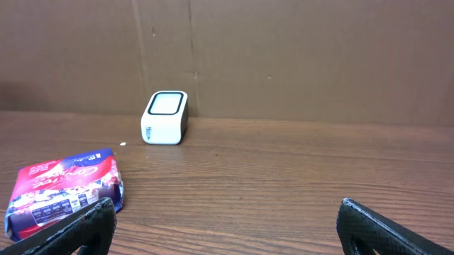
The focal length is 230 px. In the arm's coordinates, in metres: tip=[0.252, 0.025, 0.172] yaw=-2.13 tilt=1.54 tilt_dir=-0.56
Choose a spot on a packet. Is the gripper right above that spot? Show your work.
Packet: at (60, 184)
Going straight down, the gripper lands: below the picture
Gap right in the picture ~ -0.224 m
Gap up in the picture ~ 0.168 m
Picture right, in the arm's axes = (cos(yaw), sin(yaw)) = (cos(-2.13), sin(-2.13)) = (-0.531, -0.848)
Picture up, in the arm's axes = (-sin(yaw), cos(yaw)) = (0.848, -0.531)
Move = gap right * picture right + gap up * picture up = -0.224 * (-0.531, -0.848) + 0.168 * (0.848, -0.531) = (0.261, 0.101) m
New position = tip + move = (0.252, 0.025) + (0.261, 0.101) = (0.513, 0.126) m
Distance to move = sqrt(0.261**2 + 0.101**2) = 0.280 m
Lined up (within 0.02 m)? 0.280 >= 0.02, so no
